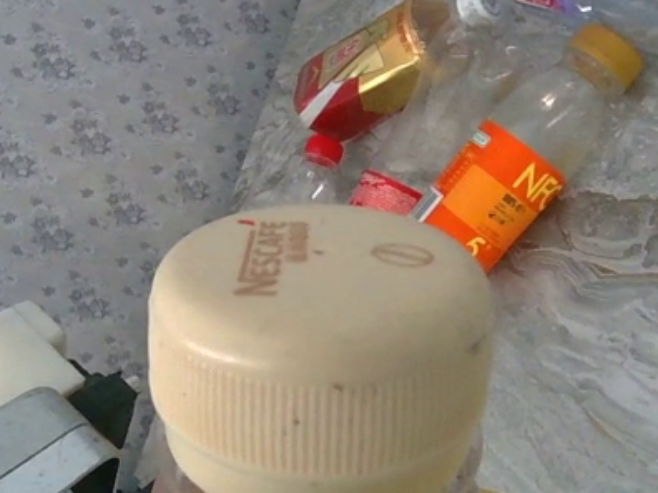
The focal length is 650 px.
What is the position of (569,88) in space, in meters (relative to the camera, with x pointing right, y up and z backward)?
(0.131, 0.086, -0.364)

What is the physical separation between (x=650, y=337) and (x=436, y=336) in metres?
0.293

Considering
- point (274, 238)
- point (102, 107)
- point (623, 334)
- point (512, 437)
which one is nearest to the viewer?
point (274, 238)

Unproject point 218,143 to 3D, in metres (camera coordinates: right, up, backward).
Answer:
(-0.137, 0.127, -0.805)

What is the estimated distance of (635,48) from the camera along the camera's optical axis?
0.348 metres

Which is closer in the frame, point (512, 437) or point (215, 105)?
point (512, 437)

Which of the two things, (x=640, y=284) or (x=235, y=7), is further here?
(x=235, y=7)

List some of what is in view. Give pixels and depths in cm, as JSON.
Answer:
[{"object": "cream cap", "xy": [321, 327], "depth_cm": 5.5}]

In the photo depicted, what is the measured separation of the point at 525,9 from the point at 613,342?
0.750 ft

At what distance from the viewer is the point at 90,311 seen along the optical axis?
715mm

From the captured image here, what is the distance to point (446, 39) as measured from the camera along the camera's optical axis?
0.465 m

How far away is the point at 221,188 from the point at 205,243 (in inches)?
29.49

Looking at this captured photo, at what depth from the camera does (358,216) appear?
0.079m

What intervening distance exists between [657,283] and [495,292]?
0.315 feet

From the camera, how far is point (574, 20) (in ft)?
1.294

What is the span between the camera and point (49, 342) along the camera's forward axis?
20.4 centimetres

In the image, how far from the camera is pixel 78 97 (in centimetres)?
70.6

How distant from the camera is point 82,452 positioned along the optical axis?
12.9 cm
